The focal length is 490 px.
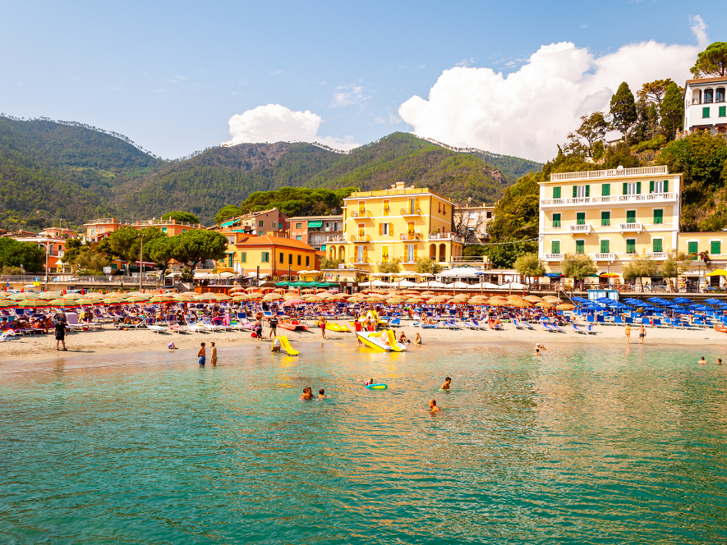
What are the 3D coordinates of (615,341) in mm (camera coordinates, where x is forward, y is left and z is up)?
(30631, -15915, -4329)

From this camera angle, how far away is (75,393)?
16328 mm

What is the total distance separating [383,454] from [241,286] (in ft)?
137

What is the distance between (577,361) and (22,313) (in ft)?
118

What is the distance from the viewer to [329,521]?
345 inches

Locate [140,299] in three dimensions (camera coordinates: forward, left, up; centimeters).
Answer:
(3332, 1505, -181)

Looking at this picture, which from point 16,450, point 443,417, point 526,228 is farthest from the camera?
point 526,228

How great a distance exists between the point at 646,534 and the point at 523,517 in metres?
2.03

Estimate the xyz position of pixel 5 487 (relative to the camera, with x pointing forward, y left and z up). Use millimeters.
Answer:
(9657, 6991, -4212)

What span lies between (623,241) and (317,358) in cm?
3460

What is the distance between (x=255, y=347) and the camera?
2732 centimetres

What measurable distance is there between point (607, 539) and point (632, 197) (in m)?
43.6

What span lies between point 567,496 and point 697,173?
168 feet

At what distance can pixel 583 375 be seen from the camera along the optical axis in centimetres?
2063

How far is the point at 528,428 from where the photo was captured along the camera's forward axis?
45.0 feet

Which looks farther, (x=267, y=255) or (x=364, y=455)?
(x=267, y=255)

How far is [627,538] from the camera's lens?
8279mm

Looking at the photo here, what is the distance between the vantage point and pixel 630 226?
4465 centimetres

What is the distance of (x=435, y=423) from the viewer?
14.0 metres

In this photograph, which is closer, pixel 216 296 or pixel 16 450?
pixel 16 450

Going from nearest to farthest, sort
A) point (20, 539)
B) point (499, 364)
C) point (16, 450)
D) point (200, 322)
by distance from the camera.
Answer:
1. point (20, 539)
2. point (16, 450)
3. point (499, 364)
4. point (200, 322)

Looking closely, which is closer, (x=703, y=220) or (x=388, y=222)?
(x=703, y=220)

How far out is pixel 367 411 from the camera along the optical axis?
14937 millimetres
